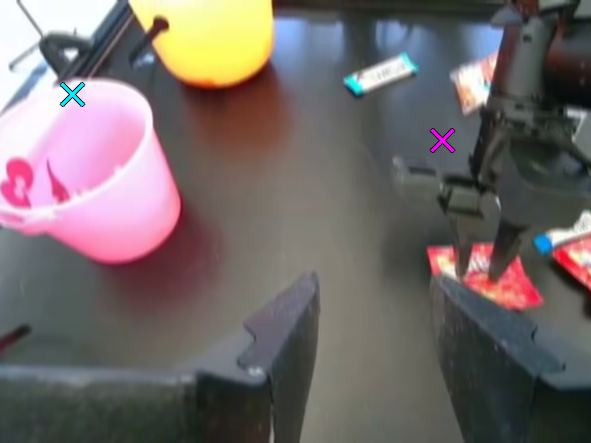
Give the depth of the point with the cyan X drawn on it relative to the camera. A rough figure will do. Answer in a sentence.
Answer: By my estimate, the point with the cyan X drawn on it is 38 cm from the camera.
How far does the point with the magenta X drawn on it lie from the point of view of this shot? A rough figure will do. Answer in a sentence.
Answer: From the viewpoint of this photo, the point with the magenta X drawn on it is 45 cm away.
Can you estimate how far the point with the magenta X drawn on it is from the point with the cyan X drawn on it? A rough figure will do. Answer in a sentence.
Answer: From the point with the cyan X drawn on it to the point with the magenta X drawn on it it is 38 cm.
